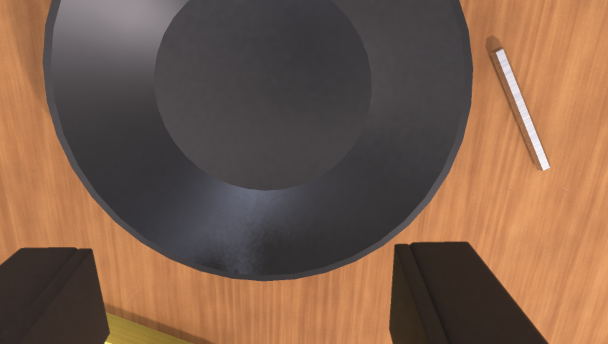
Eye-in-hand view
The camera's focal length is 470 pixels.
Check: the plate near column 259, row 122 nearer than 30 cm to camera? yes
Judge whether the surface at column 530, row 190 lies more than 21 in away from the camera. no
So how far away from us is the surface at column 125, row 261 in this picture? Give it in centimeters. around 23.6 cm
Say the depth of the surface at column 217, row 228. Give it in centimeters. around 21.3 cm
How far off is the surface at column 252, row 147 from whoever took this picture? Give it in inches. around 8.2 in
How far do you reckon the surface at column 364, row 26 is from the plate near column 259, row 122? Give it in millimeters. around 59 mm
